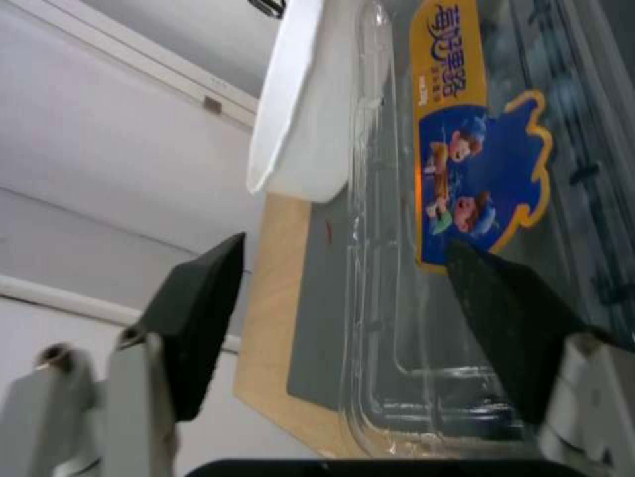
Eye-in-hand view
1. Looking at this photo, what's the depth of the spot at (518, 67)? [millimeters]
About 193 mm.
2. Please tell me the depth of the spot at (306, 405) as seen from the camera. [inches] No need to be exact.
14 in from the camera.
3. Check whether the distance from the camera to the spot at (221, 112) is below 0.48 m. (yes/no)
no
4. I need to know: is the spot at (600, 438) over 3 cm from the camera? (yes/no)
yes
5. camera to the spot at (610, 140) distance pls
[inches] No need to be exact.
The depth is 5 in.
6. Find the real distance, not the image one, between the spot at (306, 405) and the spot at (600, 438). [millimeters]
Roughly 321 mm.
